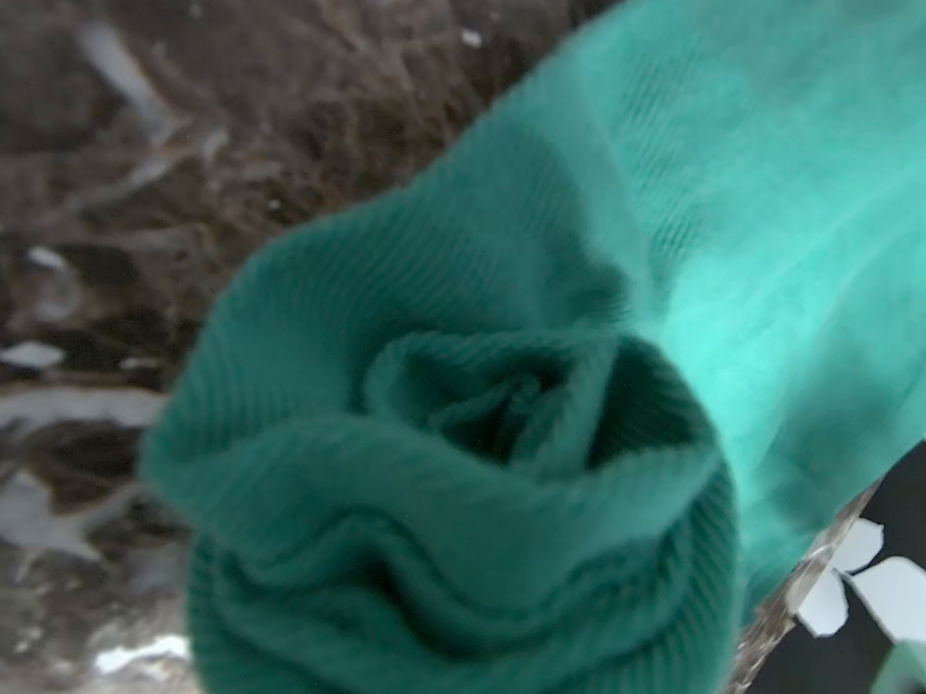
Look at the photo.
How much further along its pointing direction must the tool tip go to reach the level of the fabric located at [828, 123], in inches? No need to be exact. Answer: 2 in.
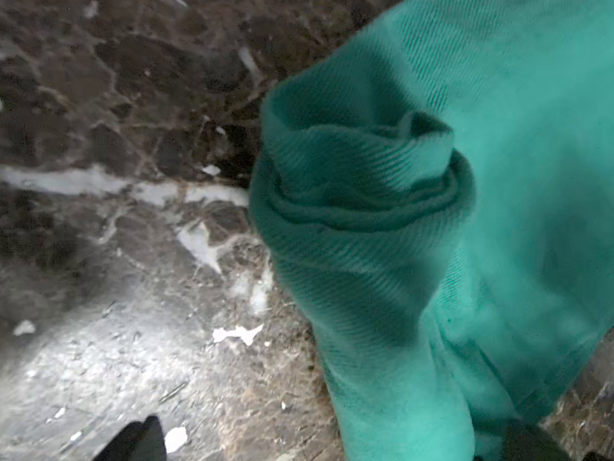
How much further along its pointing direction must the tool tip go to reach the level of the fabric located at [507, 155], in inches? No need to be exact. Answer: 5 in.
